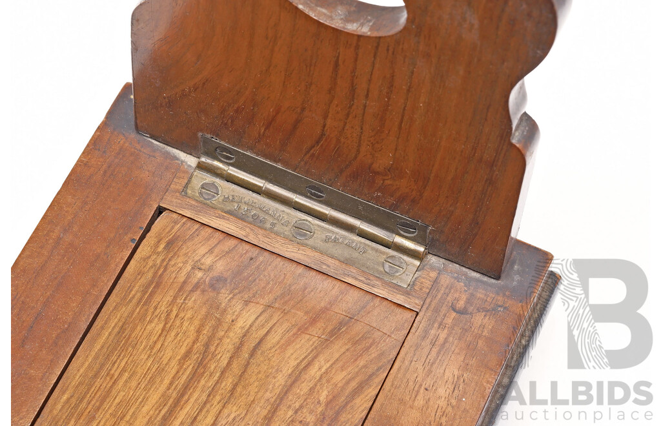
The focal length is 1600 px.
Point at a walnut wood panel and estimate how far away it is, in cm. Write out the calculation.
Pixel: (227, 341)
Opposite edges: (79, 349), (407, 331)
Apparent size = √((407 - 79)² + (349 - 331)²) = 328 px
Actual size ≈ 8.5 cm
Depth = focal length · actual size / apparent size = 1600 · 8.5 / 328 = 41.5 cm
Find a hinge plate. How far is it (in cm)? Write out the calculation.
Pixel: (307, 213)
Opposite edges: (196, 167), (420, 260)
Apparent size = √((420 - 196)² + (260 - 167)²) = 243 px
Actual size ≈ 6.5 cm
Depth = focal length · actual size / apparent size = 1600 · 6.5 / 243 = 42.8 cm
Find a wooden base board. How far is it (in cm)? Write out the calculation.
Pixel: (119, 220)
Opposite edges: (24, 252), (523, 343)
Apparent size = √((523 - 24)² + (343 - 252)²) = 507 px
Actual size ≈ 13.3 cm
Depth = focal length · actual size / apparent size = 1600 · 13.3 / 507 = 42.0 cm
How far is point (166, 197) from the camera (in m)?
0.429
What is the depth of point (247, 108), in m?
0.415
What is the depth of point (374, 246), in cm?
42.3
